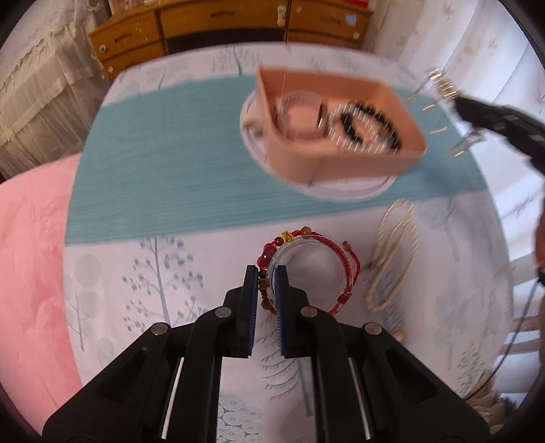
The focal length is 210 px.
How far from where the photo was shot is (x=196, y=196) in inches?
7.25

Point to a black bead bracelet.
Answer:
[371,126]

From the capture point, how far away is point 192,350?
5.6 centimetres

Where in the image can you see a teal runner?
[164,163]

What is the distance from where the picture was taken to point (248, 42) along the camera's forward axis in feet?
2.098

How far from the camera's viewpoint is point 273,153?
0.174 m

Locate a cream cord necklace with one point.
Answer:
[392,259]

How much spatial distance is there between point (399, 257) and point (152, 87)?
39.9cm

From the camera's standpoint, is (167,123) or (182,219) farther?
(167,123)

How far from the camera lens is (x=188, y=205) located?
18.0cm

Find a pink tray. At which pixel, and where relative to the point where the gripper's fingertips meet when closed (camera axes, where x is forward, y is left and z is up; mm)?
(358, 163), offset (39, -81, 79)

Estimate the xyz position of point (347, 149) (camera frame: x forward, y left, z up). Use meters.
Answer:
(0.201, -0.085, 0.068)

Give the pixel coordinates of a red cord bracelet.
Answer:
[341, 262]

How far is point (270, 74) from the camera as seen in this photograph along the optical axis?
0.199 m

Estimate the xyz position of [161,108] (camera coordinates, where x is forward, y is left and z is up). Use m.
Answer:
(0.227, 0.140, 0.140)

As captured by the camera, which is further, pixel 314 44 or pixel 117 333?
pixel 314 44

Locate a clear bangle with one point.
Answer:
(300,116)

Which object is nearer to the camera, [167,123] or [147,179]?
[147,179]

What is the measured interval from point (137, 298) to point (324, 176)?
0.659ft

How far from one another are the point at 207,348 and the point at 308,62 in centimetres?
39.1

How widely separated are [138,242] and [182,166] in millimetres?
86

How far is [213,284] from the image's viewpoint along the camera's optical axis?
0.516ft

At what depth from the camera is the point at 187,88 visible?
245 millimetres
